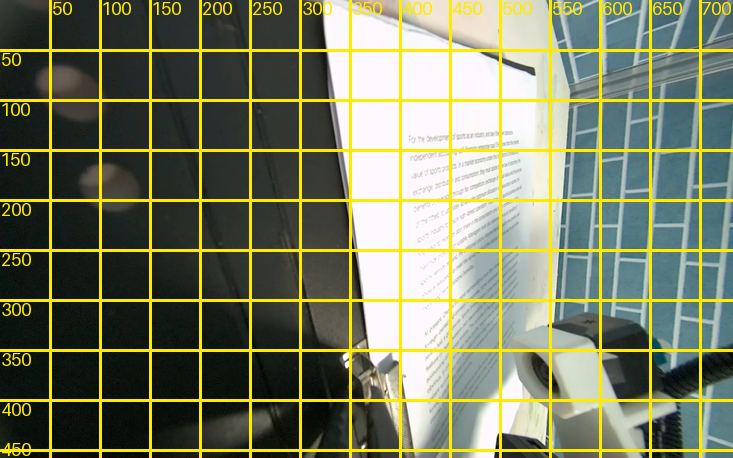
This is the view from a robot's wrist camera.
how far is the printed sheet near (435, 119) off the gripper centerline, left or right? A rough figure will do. right: 4 cm
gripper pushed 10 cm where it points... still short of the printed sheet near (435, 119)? nope
